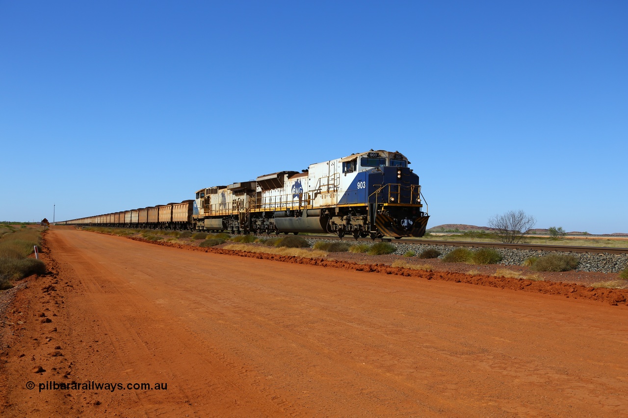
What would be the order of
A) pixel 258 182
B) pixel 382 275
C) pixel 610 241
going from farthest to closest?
1. pixel 610 241
2. pixel 258 182
3. pixel 382 275

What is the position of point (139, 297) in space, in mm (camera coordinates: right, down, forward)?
(-3619, 1843, 9688)

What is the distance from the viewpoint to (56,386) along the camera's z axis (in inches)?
177

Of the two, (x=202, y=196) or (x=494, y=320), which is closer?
(x=494, y=320)

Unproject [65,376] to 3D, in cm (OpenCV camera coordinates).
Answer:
(-255, 171, 478)

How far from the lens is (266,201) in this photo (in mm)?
34281

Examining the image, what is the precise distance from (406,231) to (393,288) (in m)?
12.1

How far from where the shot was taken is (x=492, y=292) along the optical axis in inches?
406

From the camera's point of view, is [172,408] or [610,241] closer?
[172,408]

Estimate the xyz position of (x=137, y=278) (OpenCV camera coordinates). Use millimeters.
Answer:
(-4966, 1942, 13109)

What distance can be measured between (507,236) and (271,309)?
107ft

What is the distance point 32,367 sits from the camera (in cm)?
505

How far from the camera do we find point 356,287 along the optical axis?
35.8ft

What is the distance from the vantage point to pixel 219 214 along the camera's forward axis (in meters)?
43.4

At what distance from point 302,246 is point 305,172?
262 inches

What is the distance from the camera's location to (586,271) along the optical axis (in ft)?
43.1

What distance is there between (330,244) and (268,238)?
848 centimetres

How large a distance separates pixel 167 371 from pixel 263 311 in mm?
3200

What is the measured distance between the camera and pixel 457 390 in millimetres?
4289

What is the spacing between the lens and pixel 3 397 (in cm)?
417

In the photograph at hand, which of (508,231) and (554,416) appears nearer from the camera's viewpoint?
(554,416)

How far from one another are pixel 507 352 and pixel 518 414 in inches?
71.8

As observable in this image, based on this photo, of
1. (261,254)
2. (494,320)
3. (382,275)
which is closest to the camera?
(494,320)
